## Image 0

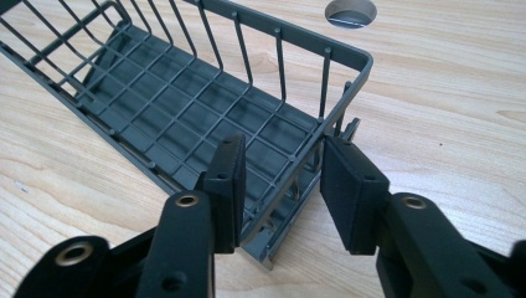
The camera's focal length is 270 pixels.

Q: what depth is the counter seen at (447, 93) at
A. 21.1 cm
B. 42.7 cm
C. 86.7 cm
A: A
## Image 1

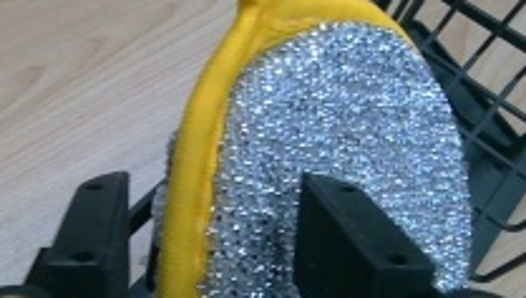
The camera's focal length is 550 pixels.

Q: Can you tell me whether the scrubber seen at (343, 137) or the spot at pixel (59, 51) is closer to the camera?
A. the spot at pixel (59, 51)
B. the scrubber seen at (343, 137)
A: B
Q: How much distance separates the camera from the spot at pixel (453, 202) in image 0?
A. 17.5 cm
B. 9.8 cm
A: A
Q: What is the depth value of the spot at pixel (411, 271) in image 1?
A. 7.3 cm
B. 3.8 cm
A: A
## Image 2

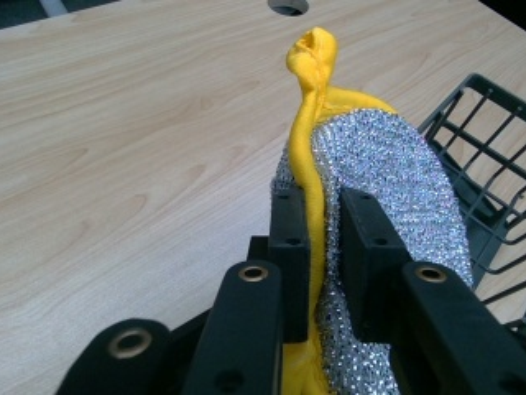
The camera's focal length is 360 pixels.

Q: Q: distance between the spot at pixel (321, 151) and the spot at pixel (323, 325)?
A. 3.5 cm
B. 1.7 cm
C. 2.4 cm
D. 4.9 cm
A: D
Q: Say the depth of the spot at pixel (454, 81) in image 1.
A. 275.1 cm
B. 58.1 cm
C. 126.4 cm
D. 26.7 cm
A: D
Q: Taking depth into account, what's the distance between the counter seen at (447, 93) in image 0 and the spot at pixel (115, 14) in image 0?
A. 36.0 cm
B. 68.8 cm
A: A
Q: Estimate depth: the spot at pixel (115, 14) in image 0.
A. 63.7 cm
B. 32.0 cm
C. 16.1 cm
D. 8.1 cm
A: B
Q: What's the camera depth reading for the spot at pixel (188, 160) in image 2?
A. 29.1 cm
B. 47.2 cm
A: A
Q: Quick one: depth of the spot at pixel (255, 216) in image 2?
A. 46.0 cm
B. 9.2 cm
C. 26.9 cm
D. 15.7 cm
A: C
